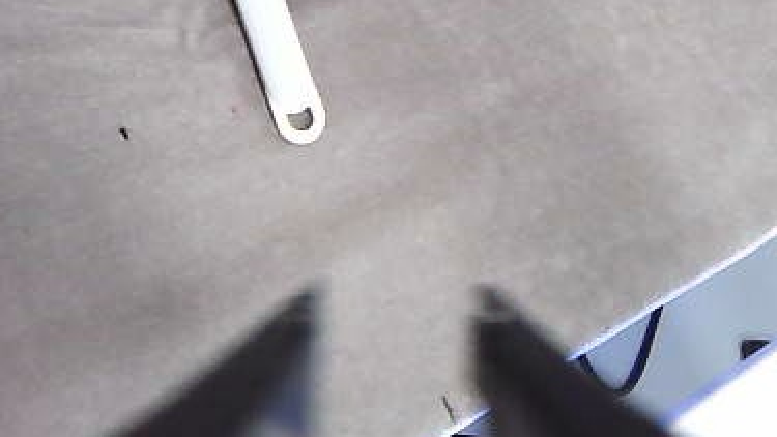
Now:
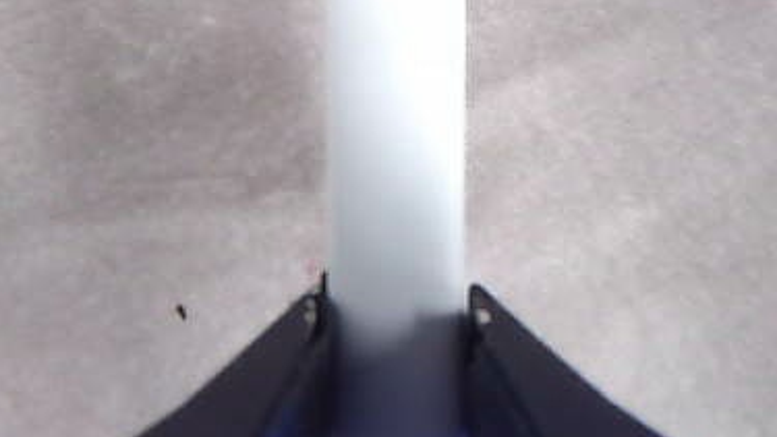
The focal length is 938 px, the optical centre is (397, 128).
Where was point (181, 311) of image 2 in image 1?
[123, 132]
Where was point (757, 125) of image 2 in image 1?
[583, 30]
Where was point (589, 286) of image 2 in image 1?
[459, 137]
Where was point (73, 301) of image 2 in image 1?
[28, 115]
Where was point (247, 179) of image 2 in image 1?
[181, 31]
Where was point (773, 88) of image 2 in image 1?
[595, 5]
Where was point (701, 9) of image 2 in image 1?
out of view
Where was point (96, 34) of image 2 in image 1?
out of view
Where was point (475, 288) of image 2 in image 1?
on the gripper
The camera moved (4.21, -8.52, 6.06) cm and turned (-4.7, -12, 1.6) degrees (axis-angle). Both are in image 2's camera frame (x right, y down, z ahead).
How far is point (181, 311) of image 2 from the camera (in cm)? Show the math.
In image 1: (123, 132)
Lens distortion: small
With the camera's turn undone = (123, 132) rotated by (4.7, 12, -1.6) degrees = (326, 61)
Disparity in y = 61 - 311 = -250 px
Pixels from centre = 61 - 128 = -67 px
Depth = (focal length × move down - pixels from centre × move ahead) / disparity = (938 × (-8.52) - (-67) × 6.06) / (-250) = (-7991.76 - (-406.02)) / (-250) = -7585.74 / (-250) = 30.3 cm
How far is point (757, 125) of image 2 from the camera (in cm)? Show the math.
In image 1: (583, 30)
Lens distortion: small
With the camera's turn undone = (583, 30) rotated by (4.7, 12, -1.6) degrees = (799, -67)
Disparity in y = -67 - 125 = -192 px
Pixels from centre = -67 - 128 = -195 px
Depth = (focal length × move down - pixels from centre × move ahead) / disparity = (938 × (-8.52) - (-195) × 6.06) / (-192) = (-7991.76 - (-1181.7)) / (-192) = -6810.06 / (-192) = 35.5 cm
